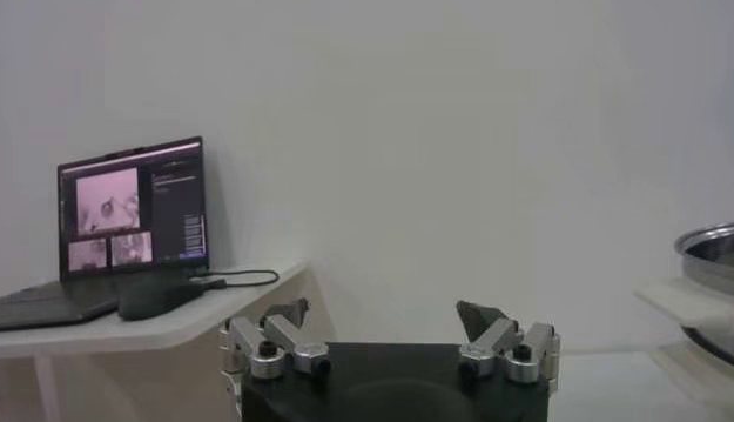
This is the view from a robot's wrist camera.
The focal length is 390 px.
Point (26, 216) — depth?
approximately 83.1 centimetres
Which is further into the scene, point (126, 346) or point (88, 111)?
point (88, 111)
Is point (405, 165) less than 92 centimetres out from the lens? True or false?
true
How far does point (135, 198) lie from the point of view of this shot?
approximately 73.9 centimetres
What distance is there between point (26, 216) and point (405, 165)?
approximately 82.4 centimetres
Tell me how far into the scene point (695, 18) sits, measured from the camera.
approximately 56.9 centimetres
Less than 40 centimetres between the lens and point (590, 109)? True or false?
false
